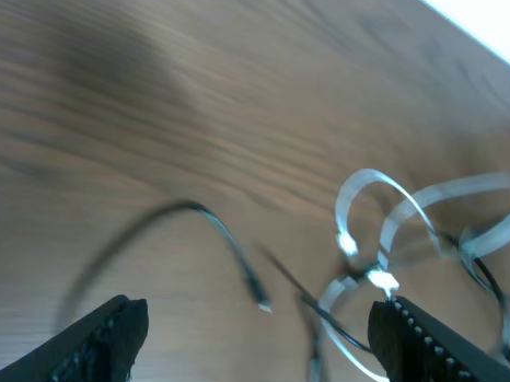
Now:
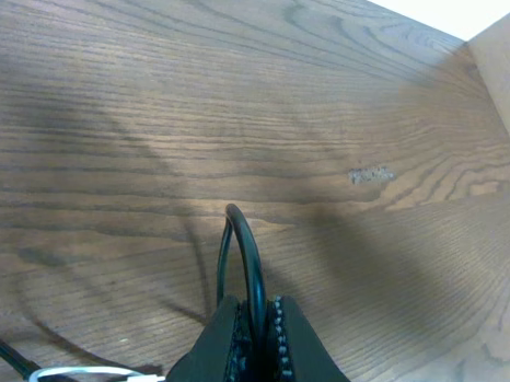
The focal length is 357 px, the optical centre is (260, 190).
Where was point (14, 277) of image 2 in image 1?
[242, 209]
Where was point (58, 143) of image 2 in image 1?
[274, 123]
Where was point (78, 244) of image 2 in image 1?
[276, 198]
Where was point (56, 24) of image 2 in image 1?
[283, 32]
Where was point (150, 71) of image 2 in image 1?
[332, 81]
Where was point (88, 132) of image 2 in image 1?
[291, 119]
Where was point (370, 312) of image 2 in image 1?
[438, 311]
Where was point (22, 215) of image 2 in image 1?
[250, 168]
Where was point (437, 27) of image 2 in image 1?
out of view
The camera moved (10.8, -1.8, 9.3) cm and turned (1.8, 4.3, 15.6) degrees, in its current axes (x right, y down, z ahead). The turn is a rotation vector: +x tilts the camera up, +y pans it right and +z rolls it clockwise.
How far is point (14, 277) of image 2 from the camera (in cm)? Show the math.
Match in image 1: (242, 209)
Lens distortion: small
Corrected for the turn = (242, 209) rotated by (-1.8, -4.3, -15.6) degrees = (223, 228)
Parallax in x = 223 - 14 = 209 px
Pixels from centre = 223 - 260 = -37 px
Depth = (focal length * move right - pixels from centre * move ahead) / parallax = (357 * 10.8 - (-37) * 9.3) / 209 = (3855.6 - (-344.1)) / 209 = 4199.7 / 209 = 20.1 cm
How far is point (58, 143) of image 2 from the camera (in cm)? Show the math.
Match in image 1: (274, 123)
Lens distortion: small
Corrected for the turn = (274, 123) rotated by (-1.8, -4.3, -15.6) degrees = (231, 137)
Parallax in x = 231 - 58 = 173 px
Pixels from centre = 231 - 260 = -29 px
Depth = (focal length * move right - pixels from centre * move ahead) / parallax = (357 * 10.8 - (-29) * 9.3) / 173 = (3855.6 - (-269.7)) / 173 = 4125.3 / 173 = 23.8 cm
